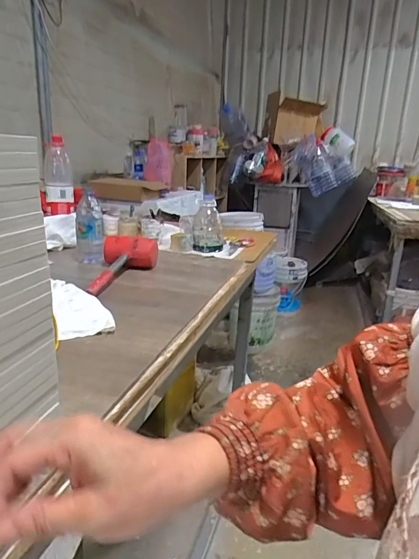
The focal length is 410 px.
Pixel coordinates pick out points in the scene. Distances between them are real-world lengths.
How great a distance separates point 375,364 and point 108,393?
345 millimetres

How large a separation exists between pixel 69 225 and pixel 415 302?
206.0cm

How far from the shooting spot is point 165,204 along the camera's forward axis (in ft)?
7.113

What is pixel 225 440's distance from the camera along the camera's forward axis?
0.267 m

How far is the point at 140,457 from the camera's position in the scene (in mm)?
232

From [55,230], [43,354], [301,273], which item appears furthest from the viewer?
[301,273]

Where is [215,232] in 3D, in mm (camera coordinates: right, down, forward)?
(20, -144, 1248)

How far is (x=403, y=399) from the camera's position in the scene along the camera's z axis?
278 mm

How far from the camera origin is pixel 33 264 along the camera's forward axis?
34.9cm

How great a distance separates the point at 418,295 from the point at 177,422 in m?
1.557

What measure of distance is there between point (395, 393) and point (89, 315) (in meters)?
0.534

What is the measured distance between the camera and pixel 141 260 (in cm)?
101.9

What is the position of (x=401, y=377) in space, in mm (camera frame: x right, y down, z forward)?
(132, 67, 282)

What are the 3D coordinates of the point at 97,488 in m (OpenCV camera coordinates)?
(-0.060, 0.111, 0.219)

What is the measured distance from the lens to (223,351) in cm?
244.6

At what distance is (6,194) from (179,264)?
0.793 m

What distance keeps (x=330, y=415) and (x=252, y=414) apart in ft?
0.214

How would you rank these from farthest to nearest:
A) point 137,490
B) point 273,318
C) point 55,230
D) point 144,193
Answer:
1. point 273,318
2. point 144,193
3. point 55,230
4. point 137,490

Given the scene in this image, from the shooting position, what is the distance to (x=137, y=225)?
4.506ft

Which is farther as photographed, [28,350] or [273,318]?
[273,318]

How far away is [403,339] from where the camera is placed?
301 mm

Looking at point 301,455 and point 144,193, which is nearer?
point 301,455

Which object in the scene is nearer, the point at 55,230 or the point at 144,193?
the point at 55,230
